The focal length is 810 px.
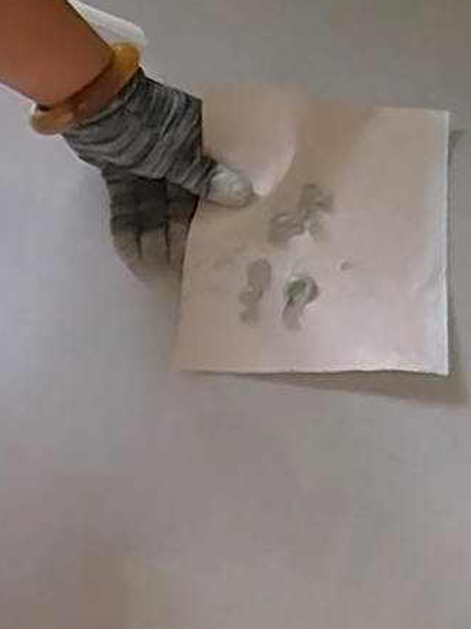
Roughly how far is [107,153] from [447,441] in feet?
0.850

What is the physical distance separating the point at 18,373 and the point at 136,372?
2.91 inches

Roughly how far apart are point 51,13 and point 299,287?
211mm

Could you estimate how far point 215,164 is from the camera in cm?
49.3

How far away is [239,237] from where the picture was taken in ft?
1.671

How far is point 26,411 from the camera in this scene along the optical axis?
514mm

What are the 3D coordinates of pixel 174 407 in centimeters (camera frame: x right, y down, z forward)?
(-3.6, 5.4, 50.1)

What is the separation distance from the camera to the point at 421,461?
1.562 ft

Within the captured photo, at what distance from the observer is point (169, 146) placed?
47.3 centimetres

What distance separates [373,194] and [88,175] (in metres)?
0.183

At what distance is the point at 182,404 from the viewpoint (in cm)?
50.0

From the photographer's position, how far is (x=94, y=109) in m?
0.452

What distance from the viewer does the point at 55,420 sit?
1.682 ft

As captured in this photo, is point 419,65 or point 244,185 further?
point 419,65

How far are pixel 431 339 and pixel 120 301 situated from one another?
0.622 feet

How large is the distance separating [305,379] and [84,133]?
192 millimetres

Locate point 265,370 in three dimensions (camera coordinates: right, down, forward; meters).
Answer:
(0.018, 0.033, 0.488)

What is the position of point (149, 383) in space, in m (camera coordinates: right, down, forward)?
(-0.051, 0.040, 0.502)

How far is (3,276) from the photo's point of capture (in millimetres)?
523

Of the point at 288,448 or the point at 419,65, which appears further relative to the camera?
the point at 419,65
